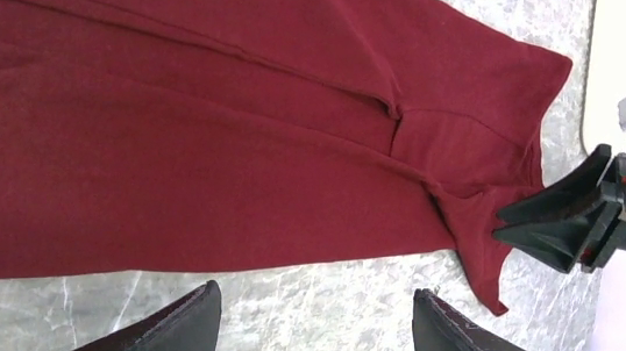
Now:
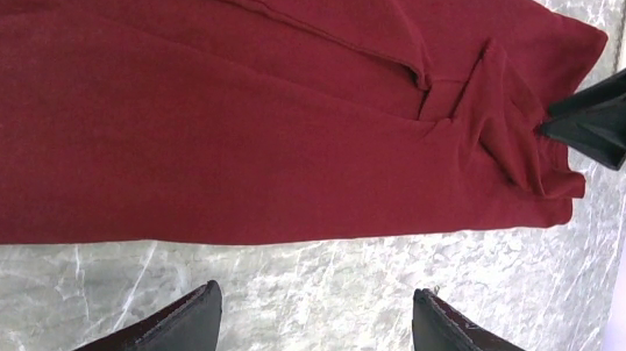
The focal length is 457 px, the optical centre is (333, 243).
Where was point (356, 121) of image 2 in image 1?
[331, 151]
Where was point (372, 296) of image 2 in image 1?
[353, 317]
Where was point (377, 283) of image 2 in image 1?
[357, 303]
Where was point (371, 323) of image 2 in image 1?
[353, 343]
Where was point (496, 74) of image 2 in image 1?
[465, 102]
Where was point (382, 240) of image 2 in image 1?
[360, 262]
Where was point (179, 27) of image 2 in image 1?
[159, 72]
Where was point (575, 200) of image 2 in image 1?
hidden
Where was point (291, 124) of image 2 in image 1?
[268, 157]
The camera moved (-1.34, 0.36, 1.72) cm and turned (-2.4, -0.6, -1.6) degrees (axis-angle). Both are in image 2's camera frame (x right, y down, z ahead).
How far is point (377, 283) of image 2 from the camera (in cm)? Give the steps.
Match in image 1: (357, 303)
Lens distortion: small
Corrected for the turn = (357, 303) rotated by (2.4, 0.6, 1.6) degrees = (360, 284)
Shift in x = 360 - 377 = -17 px
Pixels from centre = 360 - 333 = 27 px
Depth = (focal length * move right - pixels from centre * move ahead) / shift = (457 * (-1.34) - 27 * 1.72) / (-17) = (-612.38 - 46.44) / (-17) = -658.82 / (-17) = 38.8 cm
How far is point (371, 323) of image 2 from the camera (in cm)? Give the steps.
Match in image 1: (353, 343)
Lens distortion: small
Corrected for the turn = (353, 343) rotated by (2.4, 0.6, 1.6) degrees = (355, 324)
Shift in x = 355 - 371 = -16 px
Pixels from centre = 355 - 333 = 22 px
Depth = (focal length * move right - pixels from centre * move ahead) / shift = (457 * (-1.34) - 22 * 1.72) / (-16) = (-612.38 - 37.84) / (-16) = -650.22 / (-16) = 40.6 cm
